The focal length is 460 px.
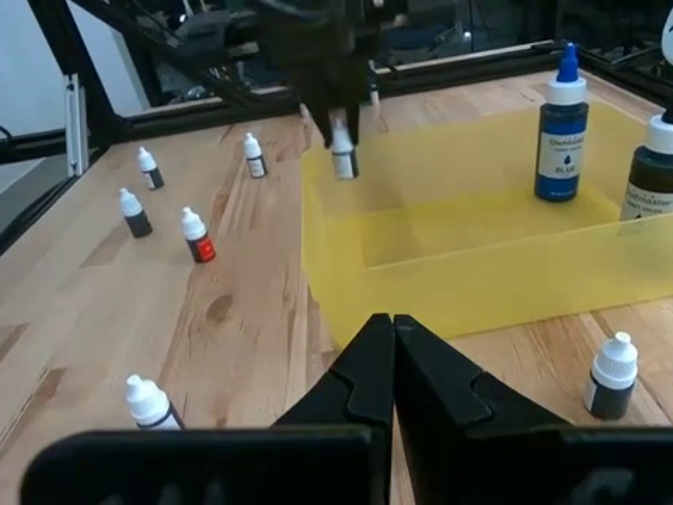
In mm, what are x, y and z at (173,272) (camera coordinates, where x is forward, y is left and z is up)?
(396, 140, -18)

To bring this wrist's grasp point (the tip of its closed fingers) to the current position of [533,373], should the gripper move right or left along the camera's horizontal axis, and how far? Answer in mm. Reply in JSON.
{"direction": "right", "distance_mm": 93}

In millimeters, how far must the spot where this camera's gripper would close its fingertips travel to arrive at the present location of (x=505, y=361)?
172

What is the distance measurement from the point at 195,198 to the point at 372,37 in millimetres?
301

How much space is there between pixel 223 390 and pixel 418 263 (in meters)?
0.14

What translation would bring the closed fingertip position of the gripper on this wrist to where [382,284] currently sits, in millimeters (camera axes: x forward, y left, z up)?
(138, -11, 2)

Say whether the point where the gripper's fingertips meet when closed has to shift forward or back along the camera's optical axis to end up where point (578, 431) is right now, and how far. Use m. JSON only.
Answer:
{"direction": "back", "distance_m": 0.074}

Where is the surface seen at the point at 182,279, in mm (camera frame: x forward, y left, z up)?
(385, 128, -23)

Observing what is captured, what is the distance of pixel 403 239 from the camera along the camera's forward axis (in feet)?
1.22

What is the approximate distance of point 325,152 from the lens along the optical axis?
0.38m

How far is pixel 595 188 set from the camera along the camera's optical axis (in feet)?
1.24

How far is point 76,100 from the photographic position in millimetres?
671

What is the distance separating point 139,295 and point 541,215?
33.5 cm

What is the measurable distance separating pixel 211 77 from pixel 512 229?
0.56 m

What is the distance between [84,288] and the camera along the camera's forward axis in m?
0.40

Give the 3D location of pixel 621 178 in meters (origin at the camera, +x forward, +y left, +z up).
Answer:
(0.347, -0.222, 0.057)

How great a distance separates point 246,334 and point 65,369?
0.13m

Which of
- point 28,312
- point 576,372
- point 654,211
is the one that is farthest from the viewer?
point 28,312

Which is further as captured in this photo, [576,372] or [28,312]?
[28,312]

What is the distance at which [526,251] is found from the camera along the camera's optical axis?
0.782ft

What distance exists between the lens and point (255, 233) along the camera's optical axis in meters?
0.43

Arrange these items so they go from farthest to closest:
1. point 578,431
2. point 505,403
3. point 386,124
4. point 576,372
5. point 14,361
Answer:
point 386,124 > point 14,361 > point 576,372 > point 505,403 > point 578,431

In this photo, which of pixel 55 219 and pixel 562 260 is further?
pixel 55 219

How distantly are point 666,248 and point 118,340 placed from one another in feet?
1.17

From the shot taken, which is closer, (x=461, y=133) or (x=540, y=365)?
(x=540, y=365)

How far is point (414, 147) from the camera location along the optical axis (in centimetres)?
38.6

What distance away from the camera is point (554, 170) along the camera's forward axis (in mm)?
366
